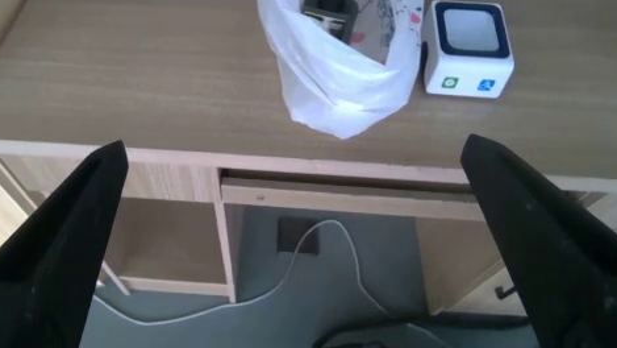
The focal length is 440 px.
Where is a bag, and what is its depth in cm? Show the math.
Pixel: (347, 83)
Endpoints: (266, 32), (420, 32)
Apparent size = 420 - 266 = 154 px
True size ≈ 14.9 cm
Depth = focal length × true size / apparent size = 440 × 14.9 / 154 = 42.6 cm
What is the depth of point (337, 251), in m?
1.120
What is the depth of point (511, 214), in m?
0.107
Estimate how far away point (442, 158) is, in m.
0.475
